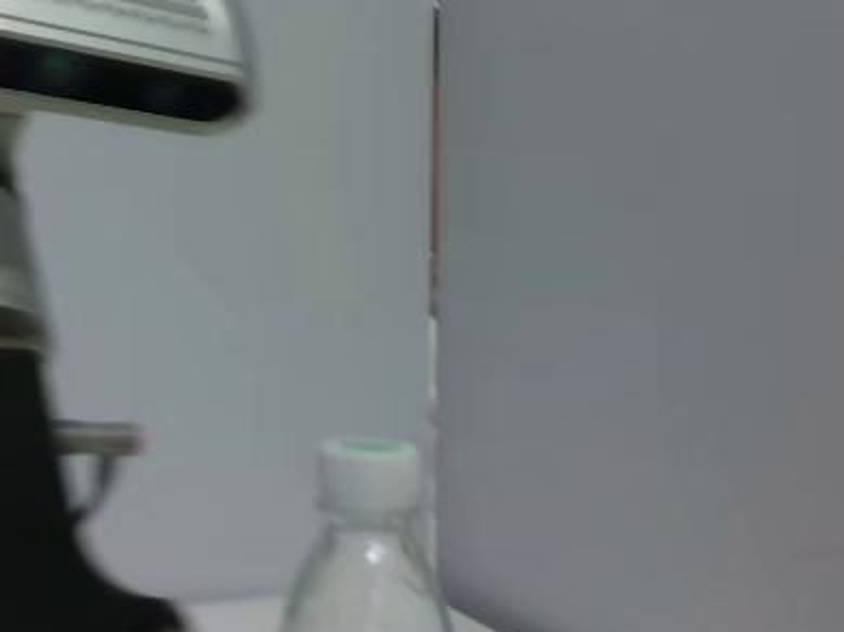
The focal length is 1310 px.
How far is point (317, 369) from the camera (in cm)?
90.1
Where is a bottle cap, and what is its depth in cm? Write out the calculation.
Pixel: (368, 475)
Endpoints: (319, 475), (420, 475)
Size in pixels = 420 − 319 = 101 px
Real size ≈ 3.1 cm
Distance from the camera = focal length × real size ÷ size in pixels = 1310 × 3.1 ÷ 101 = 40.2 cm
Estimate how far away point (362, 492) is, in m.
0.40
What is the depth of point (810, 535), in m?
0.61
